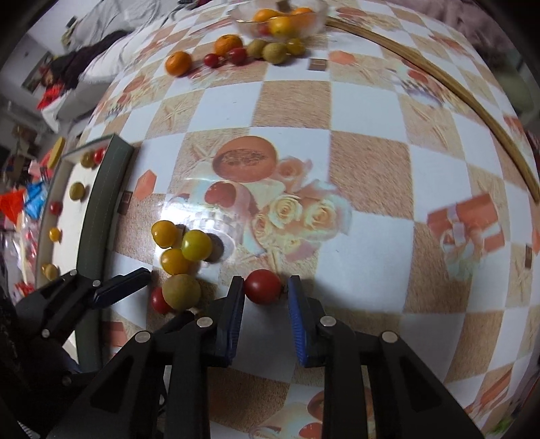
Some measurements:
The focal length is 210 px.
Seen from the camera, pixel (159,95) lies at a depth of twenty-one centimetres.
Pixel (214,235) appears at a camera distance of fifteen centimetres.
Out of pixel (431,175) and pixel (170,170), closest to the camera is pixel (431,175).
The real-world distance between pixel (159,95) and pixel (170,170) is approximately fourteen centimetres.
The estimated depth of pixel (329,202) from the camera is thirteen centimetres.
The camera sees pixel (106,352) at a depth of sixteen centimetres.
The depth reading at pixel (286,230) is fourteen centimetres.
